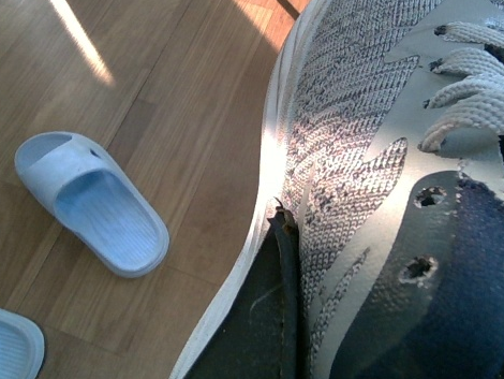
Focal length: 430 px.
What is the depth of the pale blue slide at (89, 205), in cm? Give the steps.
Actual span ≈ 9.3 cm
Edge pixels: (68, 227), (122, 172)
Span in pixels = √((122 - 68)² + (227 - 172)²) = 77 px
Depth = focal length · actual span / span in pixels = 430 · 9.3 / 77 = 51.9 cm
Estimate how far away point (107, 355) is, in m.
0.482
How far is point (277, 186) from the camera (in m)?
0.109
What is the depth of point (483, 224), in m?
0.064
